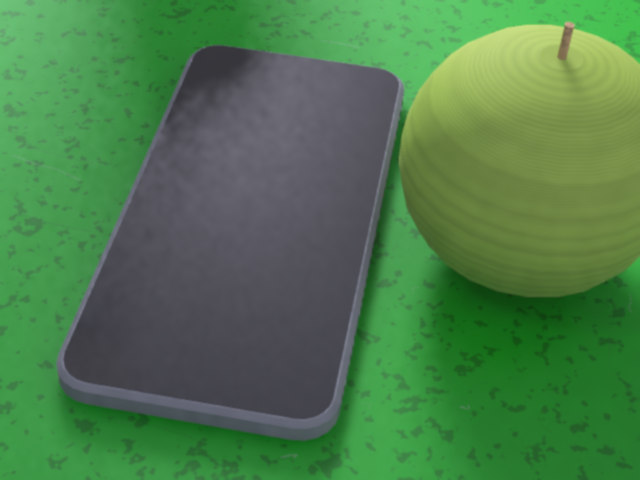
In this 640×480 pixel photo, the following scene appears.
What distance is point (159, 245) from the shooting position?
338mm

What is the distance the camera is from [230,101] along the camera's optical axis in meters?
0.387

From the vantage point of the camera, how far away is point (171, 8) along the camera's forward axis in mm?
439

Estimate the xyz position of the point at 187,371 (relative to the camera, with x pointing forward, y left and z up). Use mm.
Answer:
(305, 35, -35)

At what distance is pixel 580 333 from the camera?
33.3 centimetres

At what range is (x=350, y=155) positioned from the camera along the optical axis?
371 millimetres

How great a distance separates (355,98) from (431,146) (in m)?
0.089

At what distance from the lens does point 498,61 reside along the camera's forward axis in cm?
30.6

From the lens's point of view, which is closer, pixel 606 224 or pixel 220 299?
pixel 606 224

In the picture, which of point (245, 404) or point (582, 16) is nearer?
point (245, 404)

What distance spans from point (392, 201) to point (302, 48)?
8.6 centimetres

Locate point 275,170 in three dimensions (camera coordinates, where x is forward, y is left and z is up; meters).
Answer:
(0.364, 0.014, 0.022)

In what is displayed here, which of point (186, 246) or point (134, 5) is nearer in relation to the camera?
point (186, 246)

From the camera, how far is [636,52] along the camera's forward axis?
1.424ft

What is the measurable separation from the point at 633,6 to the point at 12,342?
27.6 centimetres

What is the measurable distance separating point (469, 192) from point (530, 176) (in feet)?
0.055

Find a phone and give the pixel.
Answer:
[242,248]

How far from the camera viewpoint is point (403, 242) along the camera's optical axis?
13.99 inches
